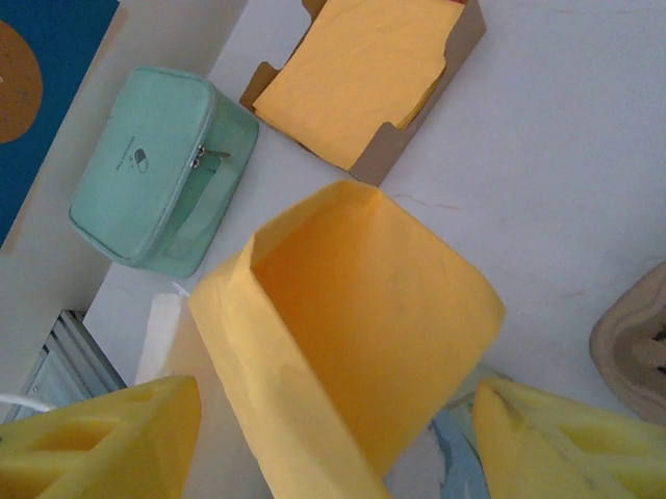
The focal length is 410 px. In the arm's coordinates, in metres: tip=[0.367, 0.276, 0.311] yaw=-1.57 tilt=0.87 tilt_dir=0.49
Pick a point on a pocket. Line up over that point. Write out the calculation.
Pocket: pixel (354, 312)
Where the gripper would land: (336, 395)
Gap right in the image ~ -0.004 m
Gap up in the image ~ 0.022 m
Image right, in the arm's axes = (cos(yaw), sin(yaw)) = (cos(-1.57), sin(-1.57)) = (0.001, -1.000)
Image up, in the arm's axes = (-sin(yaw), cos(yaw)) = (1.000, 0.001)
Move = gap right * image right + gap up * image up = -0.004 * (0.001, -1.000) + 0.022 * (1.000, 0.001) = (0.022, 0.004) m
New position = tip + move = (0.367, 0.276) + (0.022, 0.004) = (0.389, 0.280) m
Distance to move = sqrt(0.022**2 + 0.004**2) = 0.022 m
Lined up already (within 0.02 m)? 0.022 >= 0.02, so no
